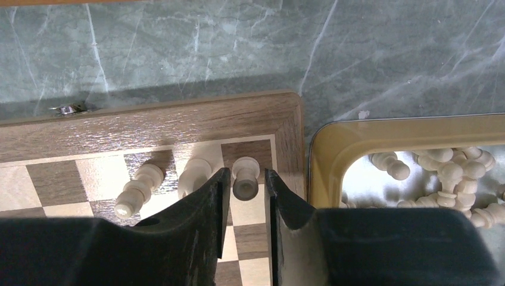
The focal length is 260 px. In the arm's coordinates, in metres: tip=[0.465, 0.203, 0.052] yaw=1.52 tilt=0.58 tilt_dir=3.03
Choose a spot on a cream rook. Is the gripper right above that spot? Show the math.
Cream rook: pixel (245, 186)
Where the gripper would land: (247, 174)
Offset right in the picture ≈ -0.001 m
Offset up in the picture ≈ -0.004 m
Picture right, in the arm's axes = (cos(yaw), sin(yaw)) = (cos(1.52), sin(1.52)) = (0.051, 0.999)
Picture up, in the arm's axes = (-sin(yaw), cos(yaw)) = (-0.999, 0.051)
Move = offset right × picture right + offset up × picture up = -0.001 × (0.051, 0.999) + (-0.004) × (-0.999, 0.051) = (0.004, -0.001) m
New position = tip + move = (0.465, 0.203) + (0.004, -0.001) = (0.469, 0.202) m
Length of the move = √(0.004² + (-0.001)²) = 0.004 m
Lined up (within 0.02 m)? 0.004 < 0.02, so yes
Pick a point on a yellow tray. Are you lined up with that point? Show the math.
Yellow tray: pixel (357, 134)
Where the gripper would land: (247, 174)
Offset right in the picture ≈ 0.065 m
Offset up in the picture ≈ 0.020 m
Picture right, in the arm's axes = (cos(yaw), sin(yaw)) = (cos(1.52), sin(1.52)) = (0.051, 0.999)
Picture up, in the arm's axes = (-sin(yaw), cos(yaw)) = (-0.999, 0.051)
Move = offset right × picture right + offset up × picture up = 0.065 × (0.051, 0.999) + 0.020 × (-0.999, 0.051) = (-0.017, 0.066) m
New position = tip + move = (0.465, 0.203) + (-0.017, 0.066) = (0.448, 0.269) m
Length of the move = √((-0.017)² + 0.066²) = 0.068 m
Lined up (within 0.02 m)? 0.068 ≥ 0.02, so no
